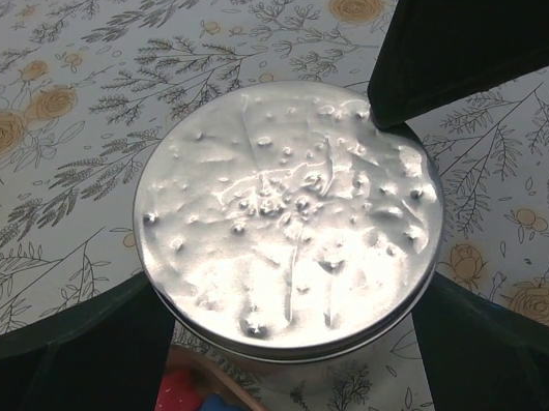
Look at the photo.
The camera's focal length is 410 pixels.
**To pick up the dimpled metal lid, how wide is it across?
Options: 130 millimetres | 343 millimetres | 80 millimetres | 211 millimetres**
80 millimetres

